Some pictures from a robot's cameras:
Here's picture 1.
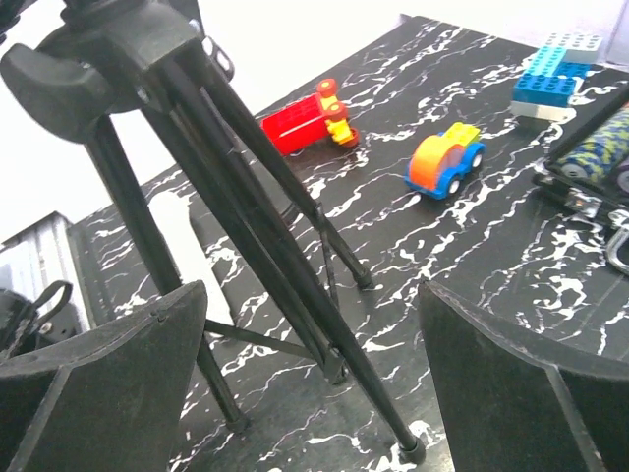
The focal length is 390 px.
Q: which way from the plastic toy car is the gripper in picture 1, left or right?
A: Left
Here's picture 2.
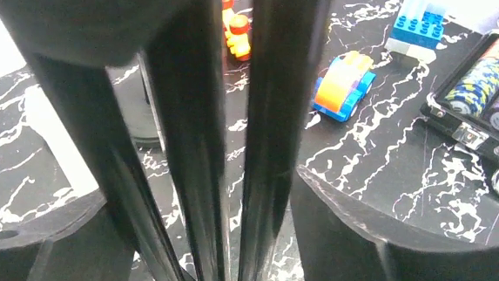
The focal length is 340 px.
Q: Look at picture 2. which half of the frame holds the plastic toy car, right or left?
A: Right
